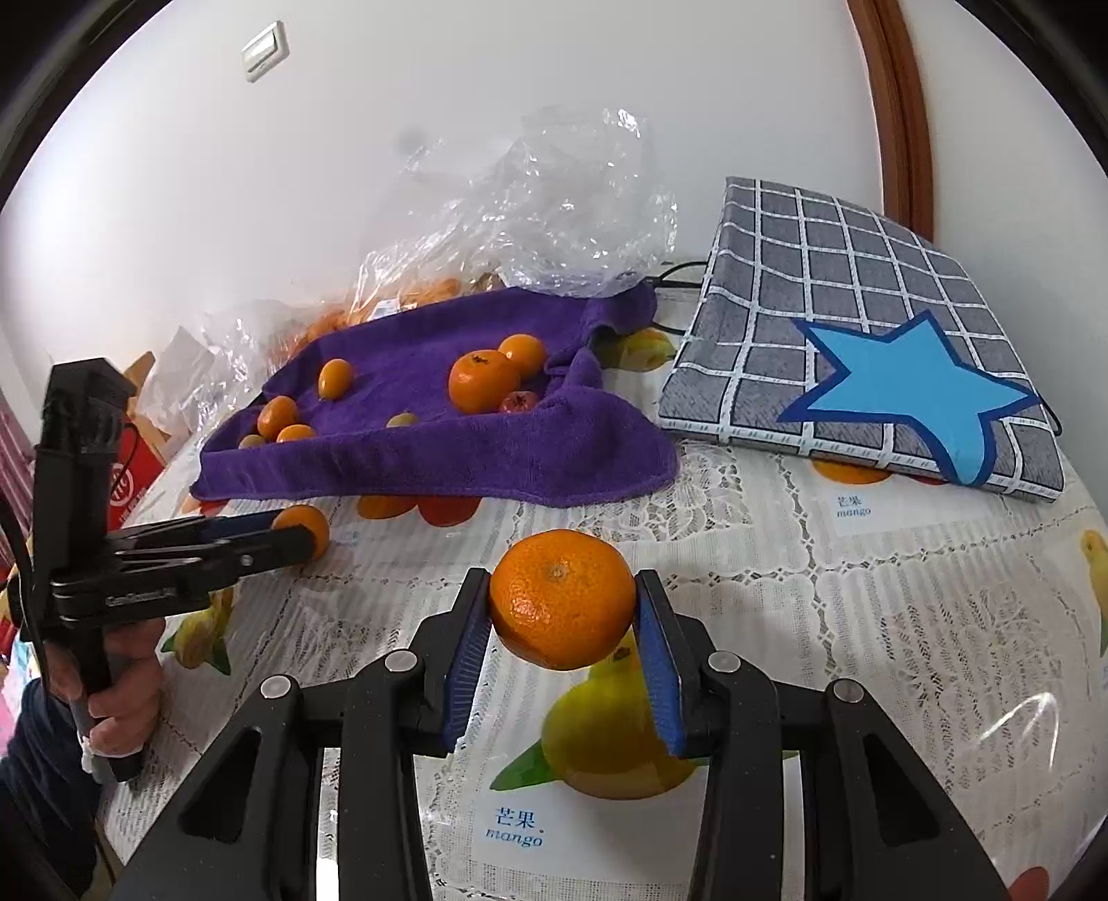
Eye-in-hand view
Input: What's the distance to the blue star from the camera position? A rough figure will do.
Output: 8 inches
Input: check: width of the mandarin < 3 inches?
Output: yes
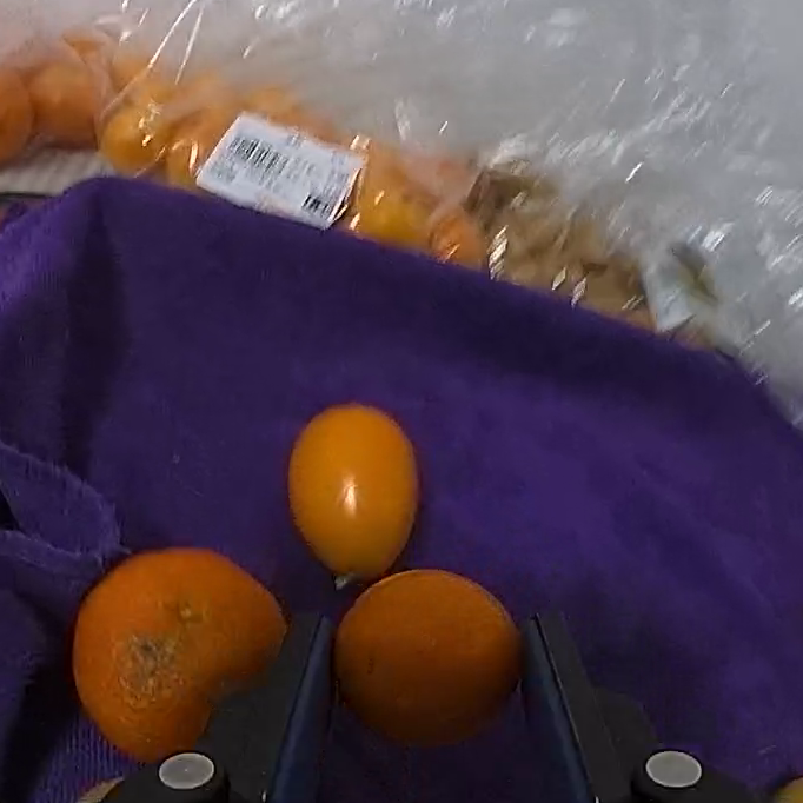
Input: What's the distance to the purple terry towel from the camera position? A rough figure will do.
Output: 10 inches
Input: check: width of the glossy kumquat < 0.8 inches?
Output: no
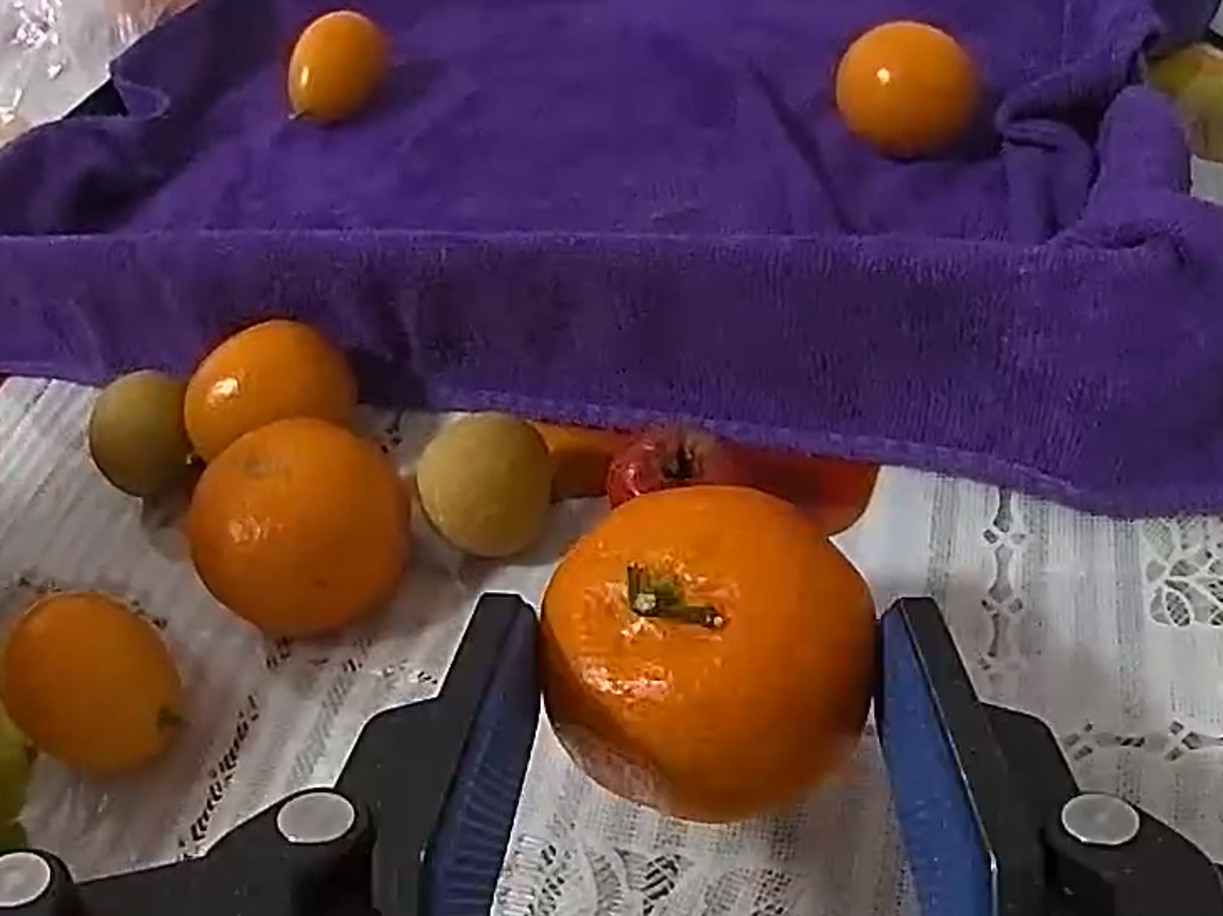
Input: What's the distance to the stemmed orange from the camera position? A rough figure will do.
Output: 4 inches
Input: check: width of the stemmed orange < 1 inch?
Output: no
